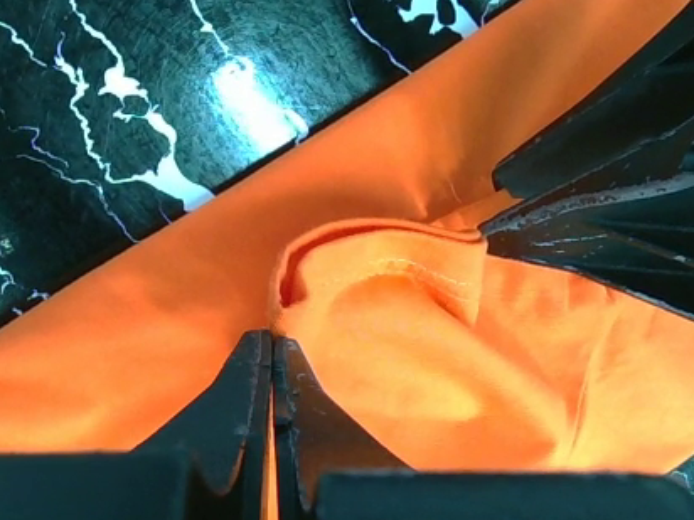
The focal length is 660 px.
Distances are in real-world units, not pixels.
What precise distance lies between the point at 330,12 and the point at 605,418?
184mm

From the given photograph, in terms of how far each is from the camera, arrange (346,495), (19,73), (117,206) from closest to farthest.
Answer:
(346,495) → (19,73) → (117,206)

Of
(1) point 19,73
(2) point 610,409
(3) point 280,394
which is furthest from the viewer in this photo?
(2) point 610,409

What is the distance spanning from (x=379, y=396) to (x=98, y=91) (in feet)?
0.41

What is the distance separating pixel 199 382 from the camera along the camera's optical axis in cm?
20.0

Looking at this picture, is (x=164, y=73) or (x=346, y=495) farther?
(x=164, y=73)

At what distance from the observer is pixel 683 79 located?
0.555 feet

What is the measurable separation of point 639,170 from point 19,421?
6.78 inches

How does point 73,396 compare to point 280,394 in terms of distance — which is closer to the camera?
point 280,394

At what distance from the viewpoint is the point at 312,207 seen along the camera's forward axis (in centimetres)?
20.1

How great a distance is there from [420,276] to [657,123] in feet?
0.25

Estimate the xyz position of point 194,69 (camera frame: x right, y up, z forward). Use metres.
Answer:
(-0.043, 0.054, 0.183)

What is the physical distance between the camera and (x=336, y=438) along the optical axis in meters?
0.09

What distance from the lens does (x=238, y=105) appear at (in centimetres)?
19.1

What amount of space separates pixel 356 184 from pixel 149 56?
7.2cm

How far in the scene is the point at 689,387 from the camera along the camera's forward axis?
28.0 centimetres

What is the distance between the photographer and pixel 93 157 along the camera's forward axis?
7.03 inches

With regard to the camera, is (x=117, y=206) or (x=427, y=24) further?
(x=427, y=24)

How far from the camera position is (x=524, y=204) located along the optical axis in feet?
0.63

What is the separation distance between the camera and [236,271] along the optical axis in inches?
7.72

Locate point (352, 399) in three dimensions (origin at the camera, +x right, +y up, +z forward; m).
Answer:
(0.002, -0.044, 0.208)

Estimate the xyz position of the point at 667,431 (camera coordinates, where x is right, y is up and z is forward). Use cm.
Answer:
(13.1, -7.1, 28.2)

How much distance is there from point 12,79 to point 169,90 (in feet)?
0.14
